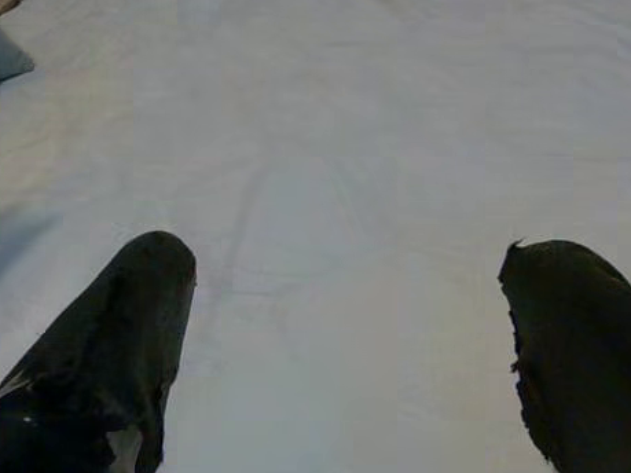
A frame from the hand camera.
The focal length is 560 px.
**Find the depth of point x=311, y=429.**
About 9.3 in

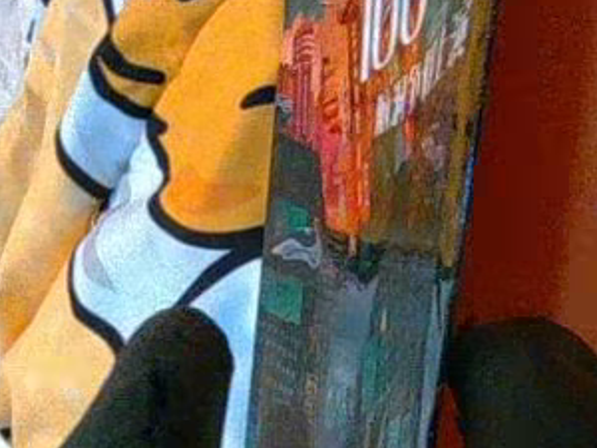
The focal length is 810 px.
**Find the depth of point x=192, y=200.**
About 9.6 in

